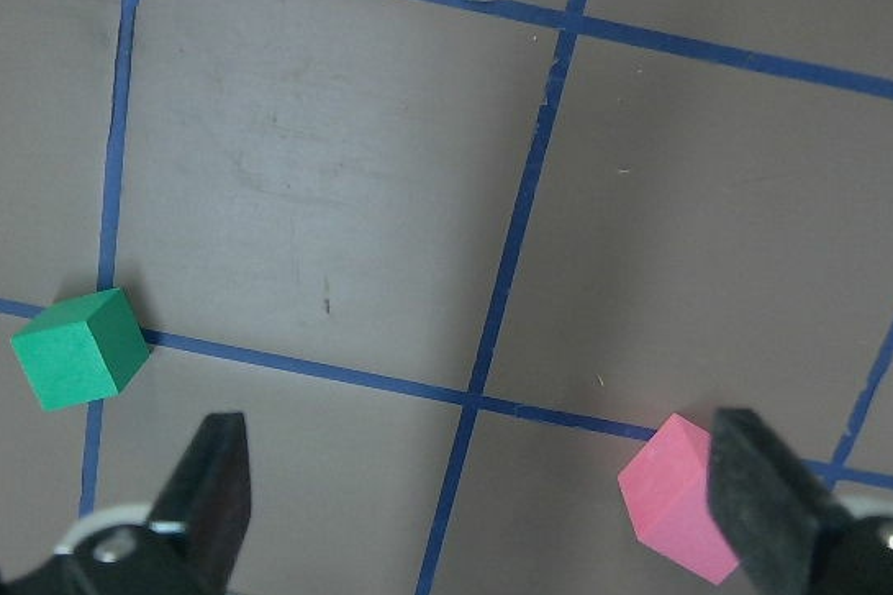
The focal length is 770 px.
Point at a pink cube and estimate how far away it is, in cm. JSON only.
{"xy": [664, 479], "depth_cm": 45.7}
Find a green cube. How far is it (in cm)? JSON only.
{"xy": [82, 349], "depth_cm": 43.5}
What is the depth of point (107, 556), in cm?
9.6
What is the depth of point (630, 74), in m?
0.423
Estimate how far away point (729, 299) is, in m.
0.461
